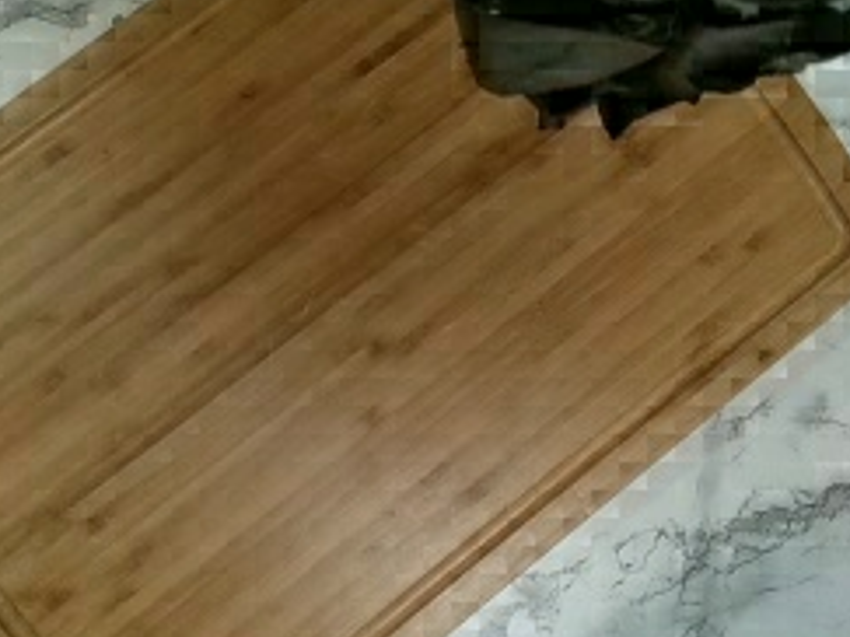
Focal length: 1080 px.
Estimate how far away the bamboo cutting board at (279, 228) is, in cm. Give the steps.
Real size ≈ 29.3 cm
Edge pixels: (122, 18), (529, 561)
Size in the image = √((529 − 122)² + (561 − 18)²) = 679 px
Depth = focal length × real size ÷ size in the image = 1080 × 29.3 ÷ 679 = 46.6 cm
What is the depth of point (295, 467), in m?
0.445
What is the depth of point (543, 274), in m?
0.459
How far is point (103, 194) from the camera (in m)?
0.466
